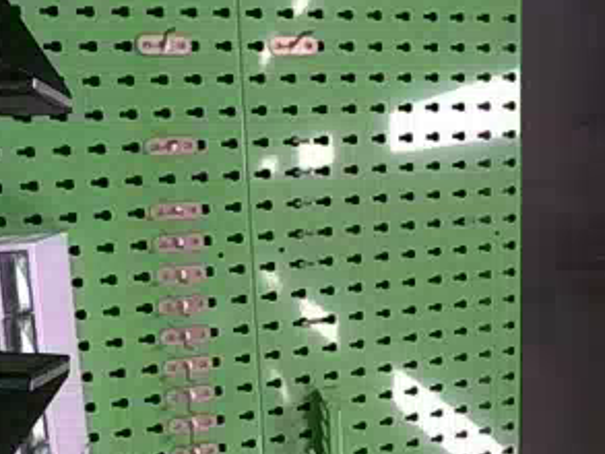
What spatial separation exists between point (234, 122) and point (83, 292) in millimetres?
347

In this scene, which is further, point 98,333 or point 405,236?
point 405,236

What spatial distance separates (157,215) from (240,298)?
0.628 feet

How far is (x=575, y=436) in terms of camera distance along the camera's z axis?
1009 mm

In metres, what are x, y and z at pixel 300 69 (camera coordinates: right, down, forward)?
(-0.005, -0.250, 0.711)

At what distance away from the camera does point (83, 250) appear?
0.64 m

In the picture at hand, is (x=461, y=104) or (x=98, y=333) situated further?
(x=461, y=104)

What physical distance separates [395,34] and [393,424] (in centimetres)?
67.1

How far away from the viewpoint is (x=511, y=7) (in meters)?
0.80

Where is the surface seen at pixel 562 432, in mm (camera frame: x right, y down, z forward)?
(558, 444, 999)

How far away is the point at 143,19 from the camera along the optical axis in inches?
25.30

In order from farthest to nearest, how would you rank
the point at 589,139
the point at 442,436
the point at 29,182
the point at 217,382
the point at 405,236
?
the point at 589,139 > the point at 442,436 > the point at 405,236 > the point at 217,382 > the point at 29,182

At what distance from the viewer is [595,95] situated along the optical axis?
3.055 feet

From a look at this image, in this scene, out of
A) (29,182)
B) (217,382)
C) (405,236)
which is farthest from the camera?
(405,236)

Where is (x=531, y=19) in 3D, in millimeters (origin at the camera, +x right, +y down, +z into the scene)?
(429, -391, 877)

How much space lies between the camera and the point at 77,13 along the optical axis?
637 mm

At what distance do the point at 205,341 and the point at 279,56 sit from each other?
46.7cm

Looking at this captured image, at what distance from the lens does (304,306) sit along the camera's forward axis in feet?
2.44

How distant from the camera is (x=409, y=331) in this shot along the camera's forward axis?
0.80m

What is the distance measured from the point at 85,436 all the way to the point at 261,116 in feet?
1.85

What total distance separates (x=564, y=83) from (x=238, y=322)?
0.78 meters

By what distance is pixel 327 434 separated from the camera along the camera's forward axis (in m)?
0.72

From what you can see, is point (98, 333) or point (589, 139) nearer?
point (98, 333)
